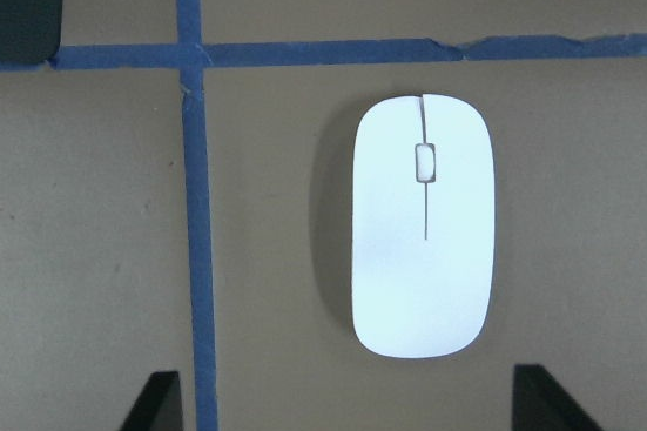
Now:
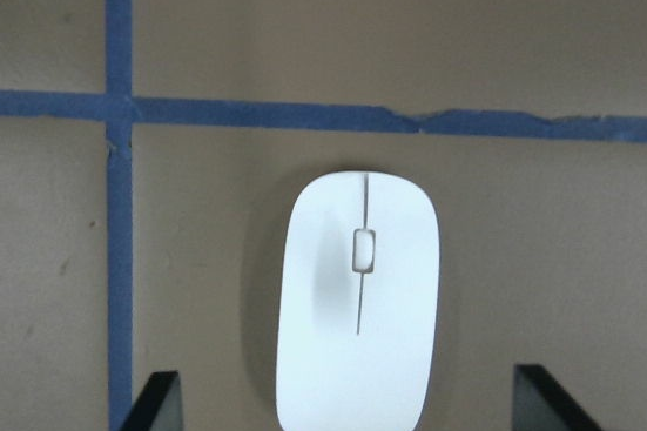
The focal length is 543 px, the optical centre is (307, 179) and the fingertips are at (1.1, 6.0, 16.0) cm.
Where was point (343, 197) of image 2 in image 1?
[402, 117]
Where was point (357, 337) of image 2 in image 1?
[425, 243]
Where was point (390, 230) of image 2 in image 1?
[448, 143]
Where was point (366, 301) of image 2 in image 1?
[431, 209]
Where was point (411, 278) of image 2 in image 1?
[470, 185]
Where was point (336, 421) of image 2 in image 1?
[409, 328]
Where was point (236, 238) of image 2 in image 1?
[303, 168]
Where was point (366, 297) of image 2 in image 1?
[431, 205]
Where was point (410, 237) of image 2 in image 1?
[466, 148]
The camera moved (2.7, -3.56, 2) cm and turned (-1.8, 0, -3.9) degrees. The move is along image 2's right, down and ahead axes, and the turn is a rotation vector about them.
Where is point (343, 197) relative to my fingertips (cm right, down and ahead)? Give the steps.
Same point in image 1: (402, 117)
Lens distortion: small
Without the rotation = (402, 117) rotated by (1.8, 0, 3.9) degrees = (407, 106)
Disparity in y = 106 - 197 = -91 px
Pixels from centre = 106 - 179 = -73 px
Depth = (focal length · move down - pixels from centre · move ahead) / disparity = (543 · (-3.56) - (-73) · 2) / (-91) = (-1933.08 - (-146)) / (-91) = -1787.08 / (-91) = 19.6 cm
Right of the camera = (x - centre x) · depth / focal length = (343 - 307) · 19.6 / 543 = 1.3 cm
Down from the camera = (y - centre y) · depth / focal length = (197 - 179) · 19.6 / 543 = 0.6 cm
From the fingertips = (right, down, depth) - fingertips = (1.3, 0.6, 19.6) - (1.1, 6.0, 16.0) = (0.2, -5.4, 3.6) cm
Between the fingers? no
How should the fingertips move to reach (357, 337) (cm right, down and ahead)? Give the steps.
Same point in image 1: (425, 243)
Lens distortion: small
Without the rotation = (425, 243) rotated by (1.8, 0, 3.9) degrees = (421, 234)
Disparity in y = 234 - 337 = -103 px
Pixels from centre = 234 - 179 = 55 px
Depth = (focal length · move down - pixels from centre · move ahead) / disparity = (543 · (-3.56) - 55 · 2) / (-103) = (-1933.08 - 110) / (-103) = -2043.08 / (-103) = 19.8 cm
Right of the camera = (x - centre x) · depth / focal length = (357 - 307) · 19.8 / 543 = 1.8 cm
Down from the camera = (y - centre y) · depth / focal length = (337 - 179) · 19.8 / 543 = 5.8 cm
From the fingertips = (right, down, depth) - fingertips = (1.8, 5.8, 19.8) - (1.1, 6.0, 16.0) = (0.7, -0.2, 3.8) cm
Between the fingers? no
